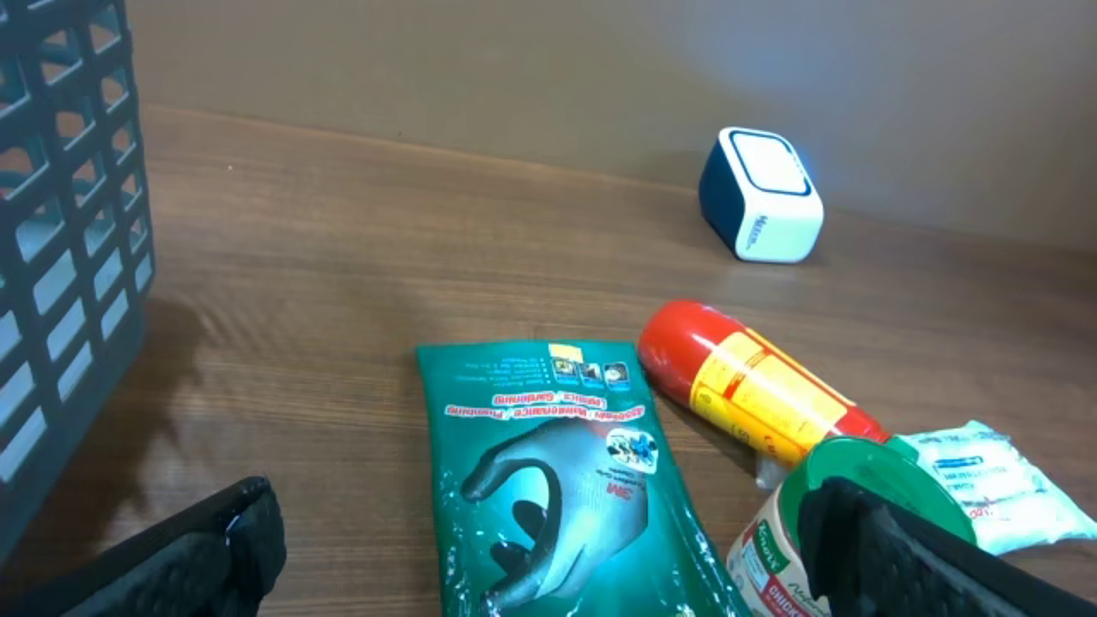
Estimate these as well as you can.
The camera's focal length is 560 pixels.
Prompt: Hey, in this wrist-cam shot, is the glove packet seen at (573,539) down or up from the white barcode scanner?
Response: down

Prompt: Fingers open to 5 cm. Is the white barcode scanner narrow enough for them?
Response: nope

Prompt: The glove packet is the destination. Which way should the white barcode scanner be pushed: left or right?
Response: left

Prompt: The white barcode scanner stays put while the glove packet is moved to it. Is that move closer to the camera or farther from the camera?
Response: farther

